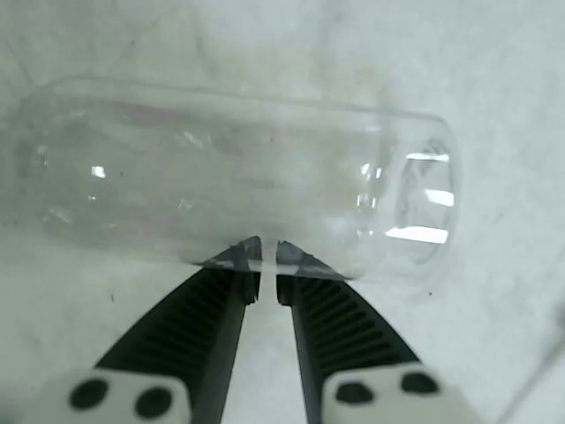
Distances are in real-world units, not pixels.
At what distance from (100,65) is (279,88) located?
0.05 meters

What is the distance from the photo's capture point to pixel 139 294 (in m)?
0.13

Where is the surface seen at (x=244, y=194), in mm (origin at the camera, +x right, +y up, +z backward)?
(-14, 5, -122)

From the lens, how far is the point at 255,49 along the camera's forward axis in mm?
109

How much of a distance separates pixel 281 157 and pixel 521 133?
0.235ft

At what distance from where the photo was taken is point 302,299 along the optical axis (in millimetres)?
110

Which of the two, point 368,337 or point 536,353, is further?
point 536,353

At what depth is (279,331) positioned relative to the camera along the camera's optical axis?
13.9cm

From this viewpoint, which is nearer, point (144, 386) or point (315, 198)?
point (144, 386)

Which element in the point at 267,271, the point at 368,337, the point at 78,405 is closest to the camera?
the point at 78,405

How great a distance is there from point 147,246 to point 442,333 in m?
0.10

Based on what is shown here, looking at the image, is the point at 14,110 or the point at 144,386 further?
the point at 14,110

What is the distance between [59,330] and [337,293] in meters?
0.10

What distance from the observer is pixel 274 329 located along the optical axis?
139 mm

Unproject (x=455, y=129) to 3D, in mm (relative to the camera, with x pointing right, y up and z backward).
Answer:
(49, 24, -118)

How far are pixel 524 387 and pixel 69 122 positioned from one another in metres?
0.18

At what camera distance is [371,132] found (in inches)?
4.60

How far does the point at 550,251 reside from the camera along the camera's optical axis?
132mm

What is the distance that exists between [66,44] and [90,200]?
44 mm

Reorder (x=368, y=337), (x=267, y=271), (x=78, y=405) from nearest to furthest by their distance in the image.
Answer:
1. (x=78, y=405)
2. (x=368, y=337)
3. (x=267, y=271)

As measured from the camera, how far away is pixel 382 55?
111 mm

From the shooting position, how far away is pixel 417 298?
136 mm

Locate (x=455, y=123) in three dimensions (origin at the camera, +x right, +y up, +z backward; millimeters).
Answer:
(48, 26, -117)
